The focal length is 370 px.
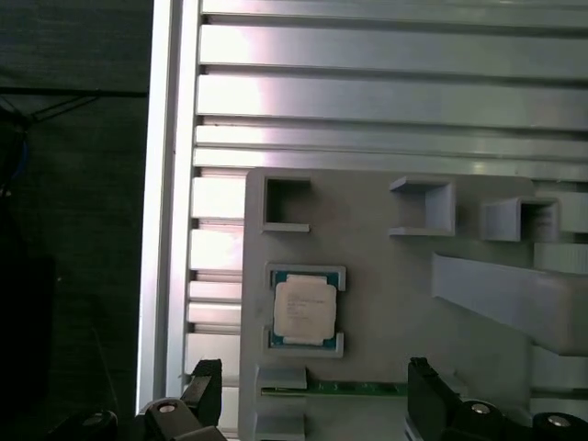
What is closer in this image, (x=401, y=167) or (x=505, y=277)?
(x=505, y=277)

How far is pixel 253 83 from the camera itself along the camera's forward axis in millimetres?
281

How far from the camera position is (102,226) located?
112.7cm

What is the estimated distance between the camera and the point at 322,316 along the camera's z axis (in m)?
0.255

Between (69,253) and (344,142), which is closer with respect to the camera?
(344,142)

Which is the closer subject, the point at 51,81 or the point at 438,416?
the point at 438,416

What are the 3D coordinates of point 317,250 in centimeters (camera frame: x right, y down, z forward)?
(1.9, 1.9, 27.1)

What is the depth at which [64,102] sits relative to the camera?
1059 millimetres

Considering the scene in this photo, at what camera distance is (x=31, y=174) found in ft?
3.722

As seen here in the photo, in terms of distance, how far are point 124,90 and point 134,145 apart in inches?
7.21

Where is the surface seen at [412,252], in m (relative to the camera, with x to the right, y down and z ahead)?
(0.090, 0.021, 0.271)

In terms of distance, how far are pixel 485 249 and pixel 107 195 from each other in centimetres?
112.9

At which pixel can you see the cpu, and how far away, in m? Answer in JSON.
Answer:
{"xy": [305, 310], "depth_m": 0.255}

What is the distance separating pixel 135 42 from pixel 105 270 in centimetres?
72.8

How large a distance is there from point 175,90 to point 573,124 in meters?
0.311

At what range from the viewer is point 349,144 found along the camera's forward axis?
280 mm

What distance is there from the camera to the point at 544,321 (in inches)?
5.50

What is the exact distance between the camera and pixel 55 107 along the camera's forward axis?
41.71 inches
